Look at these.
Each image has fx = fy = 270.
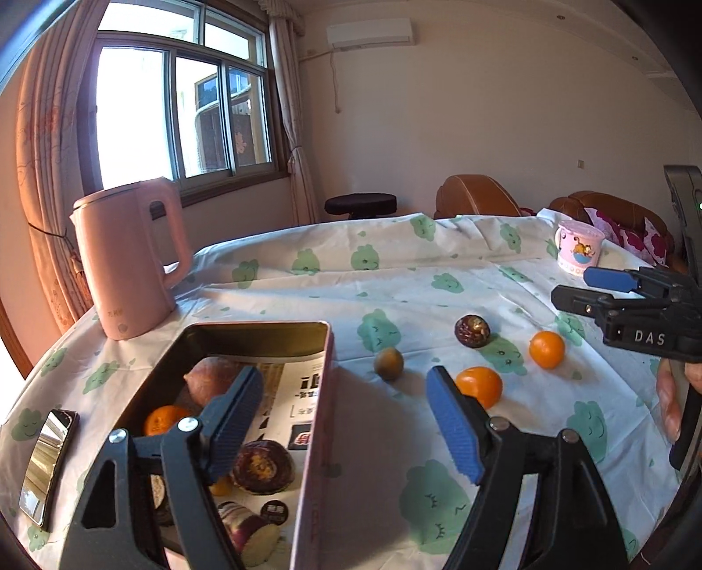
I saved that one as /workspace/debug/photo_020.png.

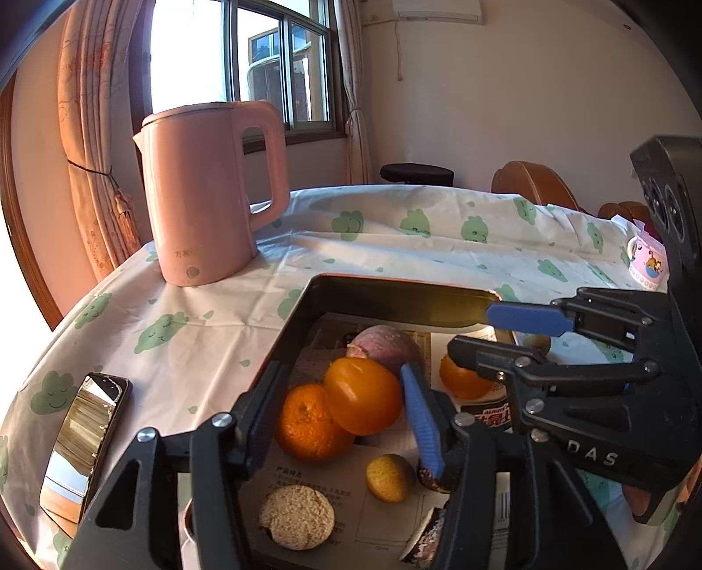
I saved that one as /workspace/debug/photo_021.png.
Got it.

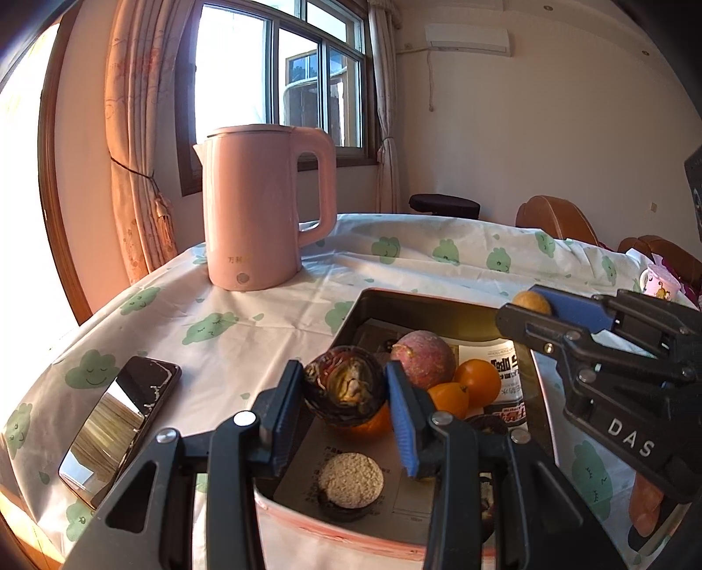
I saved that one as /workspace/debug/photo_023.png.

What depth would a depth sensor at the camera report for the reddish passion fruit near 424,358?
16.8 cm
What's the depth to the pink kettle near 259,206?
30.3 cm
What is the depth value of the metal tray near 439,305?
23.2 cm
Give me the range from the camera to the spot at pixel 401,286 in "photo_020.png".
36.5 cm
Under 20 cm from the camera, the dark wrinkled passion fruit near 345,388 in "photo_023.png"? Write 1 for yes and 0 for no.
1
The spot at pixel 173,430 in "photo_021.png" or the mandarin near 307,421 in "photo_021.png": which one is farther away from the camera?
the spot at pixel 173,430 in "photo_021.png"
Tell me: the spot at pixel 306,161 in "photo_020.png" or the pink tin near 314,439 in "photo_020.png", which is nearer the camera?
the pink tin near 314,439 in "photo_020.png"
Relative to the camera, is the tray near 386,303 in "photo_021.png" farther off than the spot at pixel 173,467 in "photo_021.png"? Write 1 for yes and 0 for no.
1
